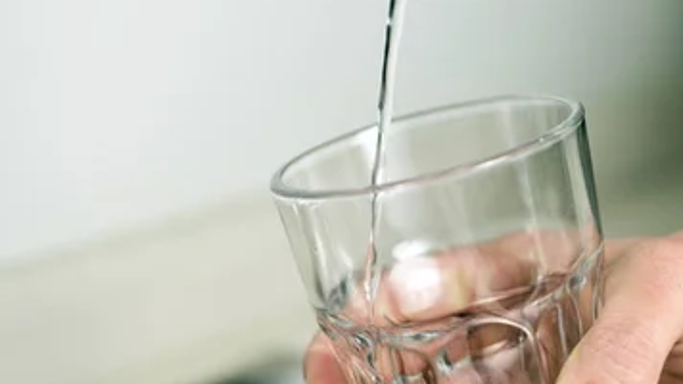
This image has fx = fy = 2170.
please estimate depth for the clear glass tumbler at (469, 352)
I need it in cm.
55.9 centimetres
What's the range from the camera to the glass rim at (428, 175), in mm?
524 millimetres
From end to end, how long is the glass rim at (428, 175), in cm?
8.0 centimetres
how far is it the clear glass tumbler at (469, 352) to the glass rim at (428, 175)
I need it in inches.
2.3 inches
